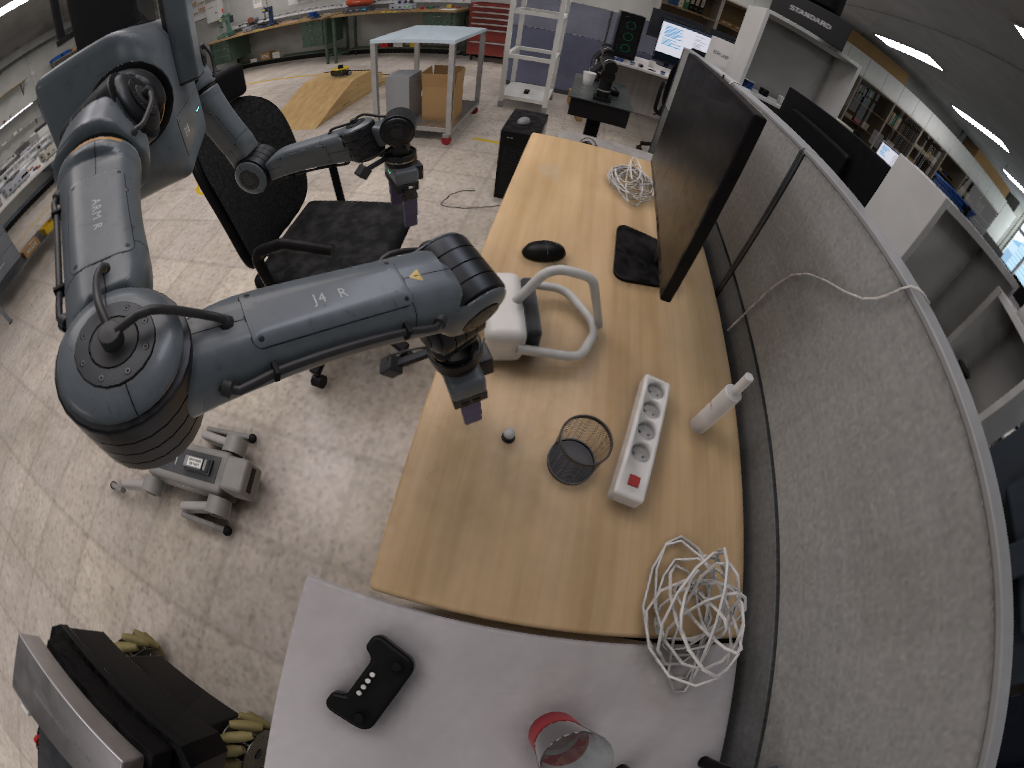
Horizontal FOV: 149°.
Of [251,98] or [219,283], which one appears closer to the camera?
[251,98]

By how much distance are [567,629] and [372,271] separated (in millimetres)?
534

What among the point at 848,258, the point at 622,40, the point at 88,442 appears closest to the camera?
the point at 848,258

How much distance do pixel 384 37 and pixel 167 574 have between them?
3370mm

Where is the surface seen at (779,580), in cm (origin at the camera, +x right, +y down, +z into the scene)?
(44.0, 32.3, 48.6)

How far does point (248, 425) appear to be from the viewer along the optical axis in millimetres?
1315

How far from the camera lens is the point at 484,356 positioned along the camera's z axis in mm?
522

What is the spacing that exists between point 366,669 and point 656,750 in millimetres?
458

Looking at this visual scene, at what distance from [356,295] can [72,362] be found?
0.201 metres

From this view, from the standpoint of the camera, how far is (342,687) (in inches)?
16.07

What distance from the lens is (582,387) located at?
2.376 ft

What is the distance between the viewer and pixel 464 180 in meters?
2.350

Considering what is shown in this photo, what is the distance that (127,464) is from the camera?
0.164m

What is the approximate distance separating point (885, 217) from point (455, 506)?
3.161 feet

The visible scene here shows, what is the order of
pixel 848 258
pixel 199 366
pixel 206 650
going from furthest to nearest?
pixel 206 650
pixel 848 258
pixel 199 366

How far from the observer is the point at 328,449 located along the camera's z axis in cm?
132.1

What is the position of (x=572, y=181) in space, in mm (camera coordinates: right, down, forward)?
(194, -650, 1139)

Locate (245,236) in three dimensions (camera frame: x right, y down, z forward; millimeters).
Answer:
(-828, -458, 969)

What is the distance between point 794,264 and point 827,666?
698 mm

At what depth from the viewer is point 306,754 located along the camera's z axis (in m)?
0.334

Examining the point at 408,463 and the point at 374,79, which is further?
the point at 374,79

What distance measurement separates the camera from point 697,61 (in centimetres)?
61.5
